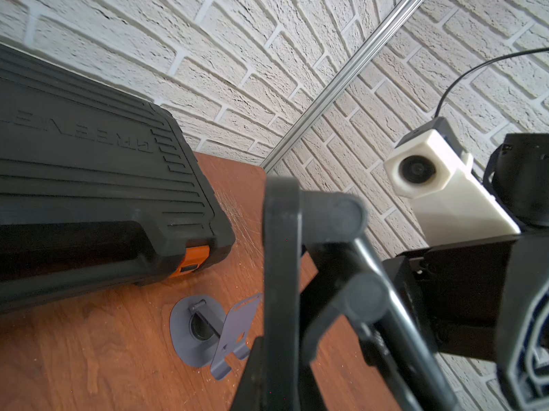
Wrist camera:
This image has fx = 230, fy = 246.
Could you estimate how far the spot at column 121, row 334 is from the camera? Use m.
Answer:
0.236 m, roughly.
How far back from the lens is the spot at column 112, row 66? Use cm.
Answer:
About 36.7 cm.
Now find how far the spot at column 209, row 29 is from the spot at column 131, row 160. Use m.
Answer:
It comes to 0.271 m.
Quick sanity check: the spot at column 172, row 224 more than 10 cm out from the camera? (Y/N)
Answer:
Y
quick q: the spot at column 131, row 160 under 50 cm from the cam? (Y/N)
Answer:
Y
